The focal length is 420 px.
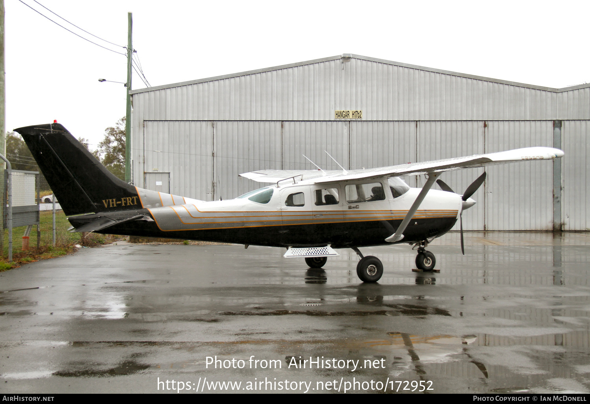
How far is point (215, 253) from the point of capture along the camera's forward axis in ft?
47.4

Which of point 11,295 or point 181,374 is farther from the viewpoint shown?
point 11,295

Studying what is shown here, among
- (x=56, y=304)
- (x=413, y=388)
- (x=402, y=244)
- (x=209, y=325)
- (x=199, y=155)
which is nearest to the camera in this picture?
(x=413, y=388)

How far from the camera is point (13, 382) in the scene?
4.15 metres

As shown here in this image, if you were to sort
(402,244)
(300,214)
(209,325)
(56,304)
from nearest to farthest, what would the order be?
(209,325), (56,304), (300,214), (402,244)

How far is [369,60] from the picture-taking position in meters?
21.9

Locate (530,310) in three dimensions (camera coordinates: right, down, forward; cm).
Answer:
(388, 179, 693)

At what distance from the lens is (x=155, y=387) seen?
4.09 metres

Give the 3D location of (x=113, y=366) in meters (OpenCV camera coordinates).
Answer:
(-1.98, 1.79, 4.58)

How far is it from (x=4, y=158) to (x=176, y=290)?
6772 mm

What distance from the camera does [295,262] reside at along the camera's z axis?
40.6 ft

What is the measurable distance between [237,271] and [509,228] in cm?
1707

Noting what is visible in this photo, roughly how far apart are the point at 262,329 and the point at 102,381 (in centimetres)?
225

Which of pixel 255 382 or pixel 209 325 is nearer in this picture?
pixel 255 382

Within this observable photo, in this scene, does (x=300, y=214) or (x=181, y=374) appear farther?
(x=300, y=214)

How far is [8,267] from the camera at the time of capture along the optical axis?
10.6m

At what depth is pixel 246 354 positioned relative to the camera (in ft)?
16.1

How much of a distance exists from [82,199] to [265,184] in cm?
1322

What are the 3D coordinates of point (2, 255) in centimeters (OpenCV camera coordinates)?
(-801, 147, 1149)

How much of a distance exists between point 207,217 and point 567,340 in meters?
6.63

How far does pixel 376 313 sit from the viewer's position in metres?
6.74

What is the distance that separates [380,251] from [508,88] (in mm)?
13489

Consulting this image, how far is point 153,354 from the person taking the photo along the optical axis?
491 cm
